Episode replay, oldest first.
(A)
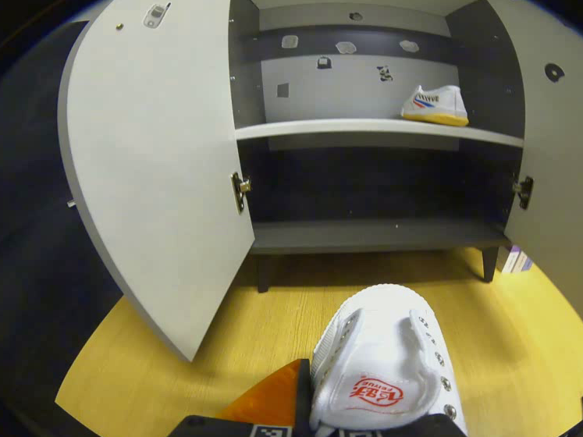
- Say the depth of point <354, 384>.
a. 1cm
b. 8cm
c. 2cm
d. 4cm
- b.
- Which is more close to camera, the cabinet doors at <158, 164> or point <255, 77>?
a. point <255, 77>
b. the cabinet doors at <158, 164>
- b.
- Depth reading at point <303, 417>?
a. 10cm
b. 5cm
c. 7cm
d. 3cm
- c.
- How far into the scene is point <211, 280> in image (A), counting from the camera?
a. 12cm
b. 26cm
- b.
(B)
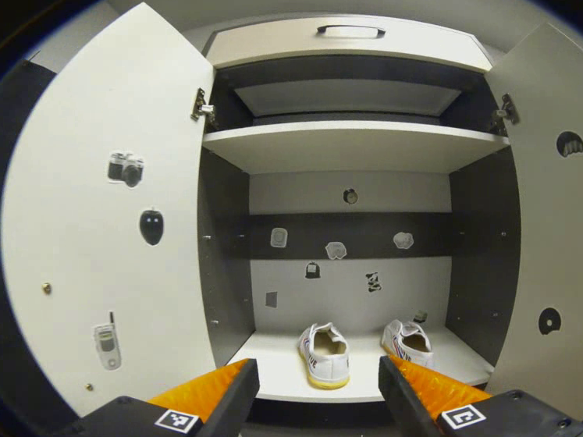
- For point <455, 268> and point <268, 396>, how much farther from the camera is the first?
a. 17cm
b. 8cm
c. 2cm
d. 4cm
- a.
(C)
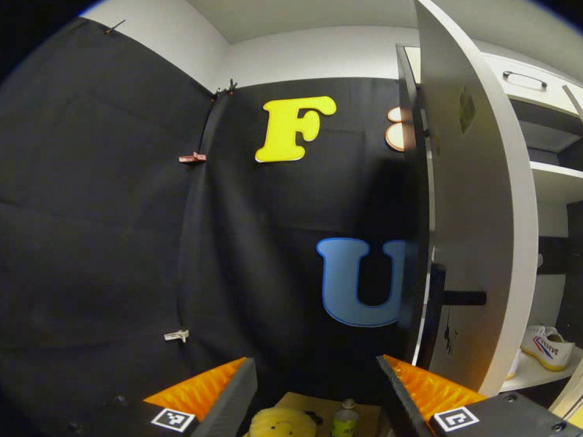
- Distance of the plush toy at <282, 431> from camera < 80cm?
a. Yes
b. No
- a.
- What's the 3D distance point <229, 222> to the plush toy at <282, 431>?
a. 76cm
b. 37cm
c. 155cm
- a.
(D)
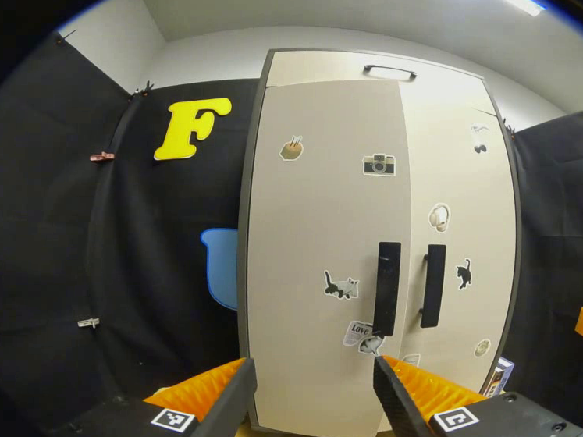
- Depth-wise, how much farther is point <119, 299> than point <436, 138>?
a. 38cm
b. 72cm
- a.
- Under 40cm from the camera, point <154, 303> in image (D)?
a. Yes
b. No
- b.
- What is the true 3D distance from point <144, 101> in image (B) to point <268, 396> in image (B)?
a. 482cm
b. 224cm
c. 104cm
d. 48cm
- d.
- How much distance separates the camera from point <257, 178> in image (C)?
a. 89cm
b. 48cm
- a.
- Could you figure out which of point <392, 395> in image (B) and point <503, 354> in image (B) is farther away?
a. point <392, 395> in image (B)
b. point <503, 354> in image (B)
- b.
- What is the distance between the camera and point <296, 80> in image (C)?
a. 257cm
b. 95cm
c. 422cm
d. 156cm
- b.
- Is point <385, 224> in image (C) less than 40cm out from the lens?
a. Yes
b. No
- b.
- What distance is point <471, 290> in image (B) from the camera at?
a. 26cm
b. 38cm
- b.
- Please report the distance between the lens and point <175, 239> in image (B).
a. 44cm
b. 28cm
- b.
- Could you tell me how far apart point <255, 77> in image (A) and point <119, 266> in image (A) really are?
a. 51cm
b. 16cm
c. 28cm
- a.
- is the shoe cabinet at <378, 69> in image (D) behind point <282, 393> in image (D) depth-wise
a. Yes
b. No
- a.
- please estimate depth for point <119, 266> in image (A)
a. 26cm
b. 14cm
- b.
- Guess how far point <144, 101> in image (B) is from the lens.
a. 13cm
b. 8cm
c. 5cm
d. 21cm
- d.
